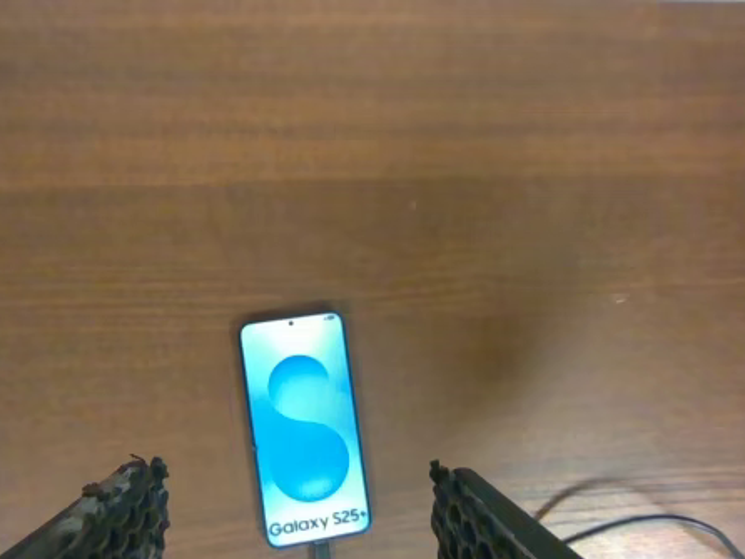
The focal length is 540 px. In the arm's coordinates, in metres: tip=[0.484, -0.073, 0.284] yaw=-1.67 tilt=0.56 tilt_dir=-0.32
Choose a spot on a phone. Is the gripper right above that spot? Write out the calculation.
Phone: at (296, 361)
Spot straight below the gripper: (250, 386)
Offset right in the image ≈ 0.031 m
Offset up in the image ≈ 0.017 m
Image right, in the arm's axes = (cos(yaw), sin(yaw)) = (cos(-1.67), sin(-1.67)) = (-0.099, -0.995)
Image up, in the arm's axes = (-sin(yaw), cos(yaw)) = (0.995, -0.099)
Move = offset right × image right + offset up × image up = 0.031 × (-0.099, -0.995) + 0.017 × (0.995, -0.099) = (0.014, -0.033) m
Target = tip + move = (0.484, -0.073) + (0.014, -0.033) = (0.498, -0.106) m
Length of the move = √(0.014² + (-0.033)²) = 0.036 m
Lined up (within 0.02 m)? 0.036 ≥ 0.02, so no
